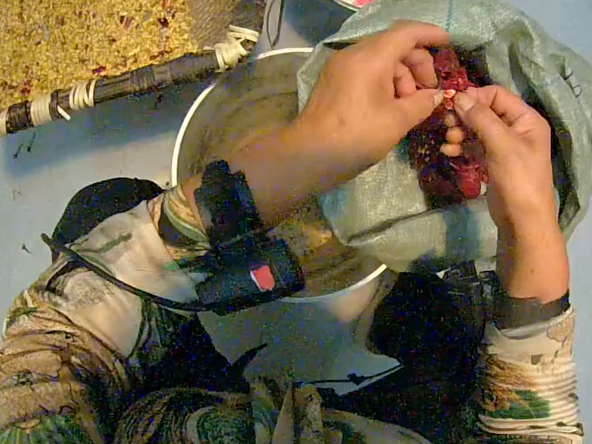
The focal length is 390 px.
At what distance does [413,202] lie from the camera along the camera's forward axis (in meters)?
0.440

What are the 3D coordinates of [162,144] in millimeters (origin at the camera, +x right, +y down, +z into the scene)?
(-153, -87, 418)

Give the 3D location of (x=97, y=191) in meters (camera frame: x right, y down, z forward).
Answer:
(-0.200, -0.033, 0.351)

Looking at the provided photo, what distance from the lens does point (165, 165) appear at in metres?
0.418

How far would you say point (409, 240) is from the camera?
0.391 metres

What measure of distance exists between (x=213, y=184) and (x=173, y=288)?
0.072 metres

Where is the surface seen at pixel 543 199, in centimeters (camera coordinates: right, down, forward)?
(18.1, -2.0, 24.7)

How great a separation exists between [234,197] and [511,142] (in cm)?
19.9

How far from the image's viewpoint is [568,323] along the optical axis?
0.827 ft

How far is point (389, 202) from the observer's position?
0.437 metres

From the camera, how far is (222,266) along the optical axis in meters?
0.251

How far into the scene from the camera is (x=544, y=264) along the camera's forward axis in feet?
0.831

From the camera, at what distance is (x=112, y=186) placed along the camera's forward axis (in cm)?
35.8

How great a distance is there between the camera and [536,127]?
248mm
